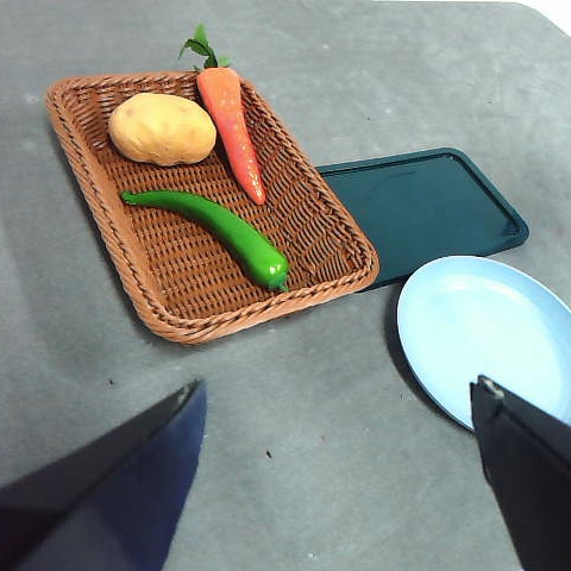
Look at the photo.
### Which of the pepper at (264, 264) or the carrot would a wiper moving upward from the image's bottom border reach sooner?
Options: the carrot | the pepper
the pepper

### Cropping in from just one edge, from which edge, bottom or top, would the carrot survive longer than the pepper at (264, 264)?
Options: top | bottom
bottom

